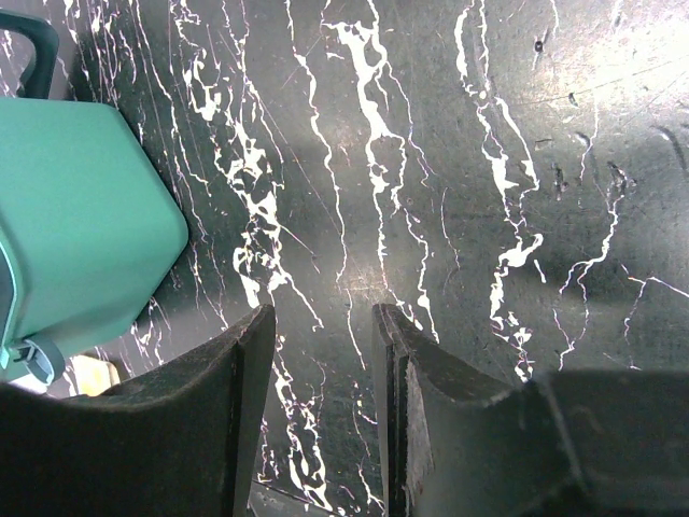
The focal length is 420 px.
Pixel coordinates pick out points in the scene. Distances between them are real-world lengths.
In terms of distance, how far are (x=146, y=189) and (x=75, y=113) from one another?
80 millimetres

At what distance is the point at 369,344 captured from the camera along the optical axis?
10.35 inches

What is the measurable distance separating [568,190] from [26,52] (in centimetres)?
52.2

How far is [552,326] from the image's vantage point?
0.196 m

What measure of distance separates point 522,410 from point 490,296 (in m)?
0.180

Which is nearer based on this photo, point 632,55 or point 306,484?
point 632,55

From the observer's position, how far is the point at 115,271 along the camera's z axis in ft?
0.991

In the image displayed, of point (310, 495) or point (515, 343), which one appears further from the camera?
point (310, 495)

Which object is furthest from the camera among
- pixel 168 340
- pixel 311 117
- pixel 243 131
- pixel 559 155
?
pixel 168 340

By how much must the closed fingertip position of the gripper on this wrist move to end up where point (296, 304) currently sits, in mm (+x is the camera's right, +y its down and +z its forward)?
(-25, 12, 142)

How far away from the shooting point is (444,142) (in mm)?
204

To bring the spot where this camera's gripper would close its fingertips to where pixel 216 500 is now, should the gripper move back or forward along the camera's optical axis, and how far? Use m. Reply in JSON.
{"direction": "back", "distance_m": 0.067}

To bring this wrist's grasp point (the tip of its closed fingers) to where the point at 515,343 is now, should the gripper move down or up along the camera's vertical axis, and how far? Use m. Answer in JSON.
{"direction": "down", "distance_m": 0.023}

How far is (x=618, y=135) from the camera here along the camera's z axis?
163mm

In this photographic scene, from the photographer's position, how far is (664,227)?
162mm

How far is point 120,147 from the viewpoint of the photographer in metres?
0.330

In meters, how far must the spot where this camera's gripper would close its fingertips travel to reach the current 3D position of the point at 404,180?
0.101

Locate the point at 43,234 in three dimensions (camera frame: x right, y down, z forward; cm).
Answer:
(-18.5, -1.7, 25.7)

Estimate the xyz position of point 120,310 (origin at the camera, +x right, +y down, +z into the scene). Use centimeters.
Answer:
(-19.7, 4.2, 36.7)

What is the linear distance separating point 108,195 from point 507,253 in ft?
0.884

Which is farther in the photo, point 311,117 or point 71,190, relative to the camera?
point 71,190

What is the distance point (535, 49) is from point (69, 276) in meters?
0.291

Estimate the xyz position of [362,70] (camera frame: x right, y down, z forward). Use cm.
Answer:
(0.9, -9.9, 21.9)

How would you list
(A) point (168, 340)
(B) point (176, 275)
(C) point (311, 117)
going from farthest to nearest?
1. (A) point (168, 340)
2. (B) point (176, 275)
3. (C) point (311, 117)

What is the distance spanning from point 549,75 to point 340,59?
0.106 meters

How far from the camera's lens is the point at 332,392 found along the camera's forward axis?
11.56 inches

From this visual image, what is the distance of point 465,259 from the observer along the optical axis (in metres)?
0.212
